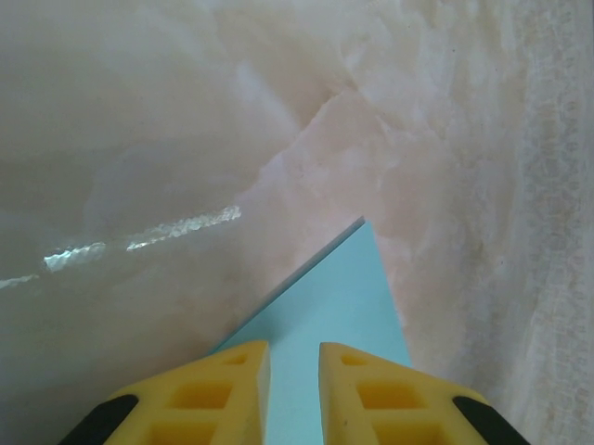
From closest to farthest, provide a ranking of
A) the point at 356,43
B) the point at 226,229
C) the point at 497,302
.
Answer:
the point at 226,229, the point at 356,43, the point at 497,302

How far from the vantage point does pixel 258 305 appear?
98 mm

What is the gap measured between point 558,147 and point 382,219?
0.28 metres

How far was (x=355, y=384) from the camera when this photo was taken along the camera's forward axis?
0.224ft

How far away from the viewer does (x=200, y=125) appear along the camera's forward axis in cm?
8.6

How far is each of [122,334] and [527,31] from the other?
0.31 m

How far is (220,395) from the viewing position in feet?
0.23

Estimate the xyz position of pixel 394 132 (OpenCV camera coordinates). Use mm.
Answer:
(40, -36, 141)

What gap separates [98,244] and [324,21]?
0.306 feet

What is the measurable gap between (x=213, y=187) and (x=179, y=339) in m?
0.04

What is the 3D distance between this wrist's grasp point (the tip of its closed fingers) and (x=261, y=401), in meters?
0.02

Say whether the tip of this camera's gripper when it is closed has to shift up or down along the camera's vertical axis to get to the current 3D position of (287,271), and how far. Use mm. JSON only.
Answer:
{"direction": "up", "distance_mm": 21}

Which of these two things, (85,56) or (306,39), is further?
(306,39)

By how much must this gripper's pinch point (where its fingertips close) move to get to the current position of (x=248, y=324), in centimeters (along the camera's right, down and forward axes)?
(-1.2, -0.9, 0.2)

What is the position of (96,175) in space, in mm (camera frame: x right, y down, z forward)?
(-38, -10, 71)

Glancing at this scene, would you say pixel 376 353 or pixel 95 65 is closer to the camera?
pixel 95 65

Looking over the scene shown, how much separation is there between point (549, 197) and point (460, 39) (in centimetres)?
18.7

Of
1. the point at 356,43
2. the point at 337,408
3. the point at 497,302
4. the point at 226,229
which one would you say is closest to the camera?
the point at 337,408

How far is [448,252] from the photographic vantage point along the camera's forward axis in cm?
17.4

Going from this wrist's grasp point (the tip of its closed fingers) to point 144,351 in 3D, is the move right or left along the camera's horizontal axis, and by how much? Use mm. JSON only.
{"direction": "left", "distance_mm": 32}

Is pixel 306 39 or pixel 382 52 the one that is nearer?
pixel 306 39

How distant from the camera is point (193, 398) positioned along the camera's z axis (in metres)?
0.07

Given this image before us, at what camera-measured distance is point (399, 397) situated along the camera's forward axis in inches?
2.79

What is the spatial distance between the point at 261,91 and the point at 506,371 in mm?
235

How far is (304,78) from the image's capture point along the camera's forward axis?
4.27 inches

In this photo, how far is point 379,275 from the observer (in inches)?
5.32

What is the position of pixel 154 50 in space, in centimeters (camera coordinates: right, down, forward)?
(-2.9, -3.8, 7.8)
